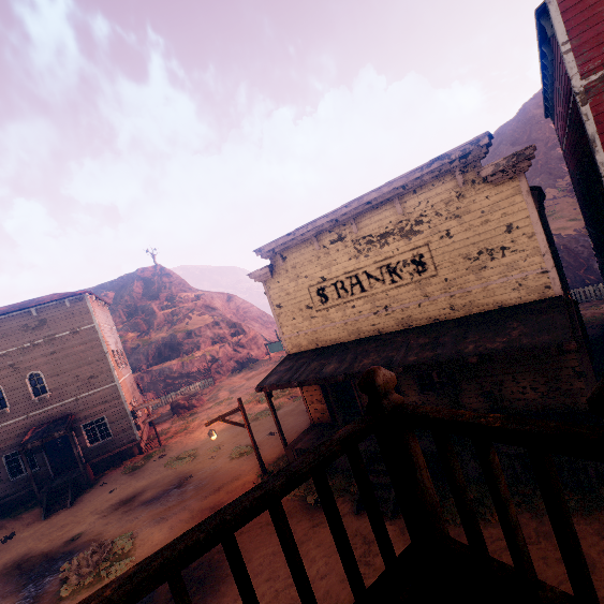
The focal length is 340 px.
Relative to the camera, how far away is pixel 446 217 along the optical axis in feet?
33.3

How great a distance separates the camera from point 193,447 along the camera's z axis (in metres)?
20.6

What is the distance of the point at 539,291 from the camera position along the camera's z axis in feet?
30.0

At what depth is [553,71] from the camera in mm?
10666

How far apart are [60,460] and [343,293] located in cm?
2486

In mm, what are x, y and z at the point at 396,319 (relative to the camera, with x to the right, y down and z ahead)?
(3266, 597, 11747)

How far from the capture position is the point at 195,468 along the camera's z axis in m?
17.4

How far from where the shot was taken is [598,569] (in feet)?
20.0

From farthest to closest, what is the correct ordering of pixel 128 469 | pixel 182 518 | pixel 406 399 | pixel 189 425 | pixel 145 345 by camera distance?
pixel 145 345 > pixel 189 425 > pixel 128 469 > pixel 182 518 > pixel 406 399

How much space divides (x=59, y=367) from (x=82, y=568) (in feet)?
44.1

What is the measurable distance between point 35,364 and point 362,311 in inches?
804

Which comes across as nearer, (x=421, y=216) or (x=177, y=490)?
(x=421, y=216)

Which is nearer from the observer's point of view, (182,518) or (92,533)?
(182,518)

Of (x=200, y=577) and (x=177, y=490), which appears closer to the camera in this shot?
(x=200, y=577)

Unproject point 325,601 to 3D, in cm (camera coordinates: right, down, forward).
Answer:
(53, 656, 745)

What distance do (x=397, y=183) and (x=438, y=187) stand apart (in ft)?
3.91

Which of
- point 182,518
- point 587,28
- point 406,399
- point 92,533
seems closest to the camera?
point 587,28

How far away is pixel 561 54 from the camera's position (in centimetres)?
808

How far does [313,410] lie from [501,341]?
882 cm

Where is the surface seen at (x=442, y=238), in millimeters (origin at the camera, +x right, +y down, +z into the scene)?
(4275, -1915, 10328)

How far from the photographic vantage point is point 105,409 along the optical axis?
22.1 metres

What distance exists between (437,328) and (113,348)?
2308 cm

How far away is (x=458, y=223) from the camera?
9979 millimetres
